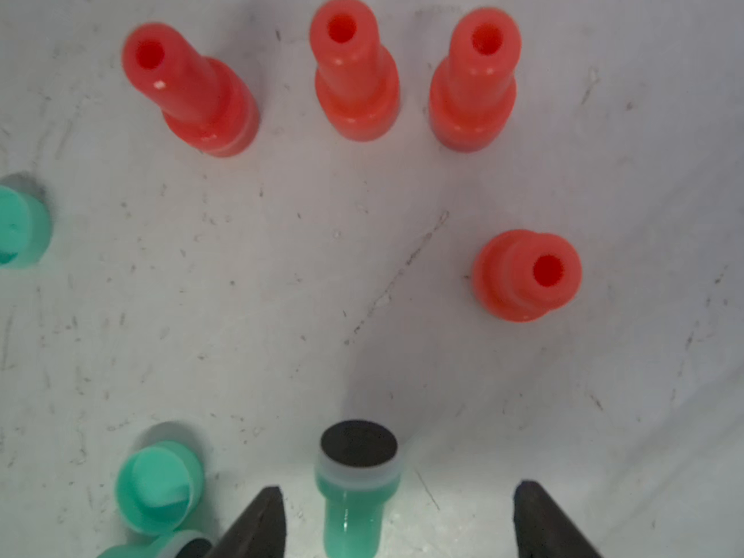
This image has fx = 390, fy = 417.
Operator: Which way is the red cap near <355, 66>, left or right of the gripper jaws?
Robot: left
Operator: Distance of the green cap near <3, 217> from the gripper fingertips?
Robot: 16.3 centimetres
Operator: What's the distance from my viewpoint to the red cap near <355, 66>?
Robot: 9.9 centimetres
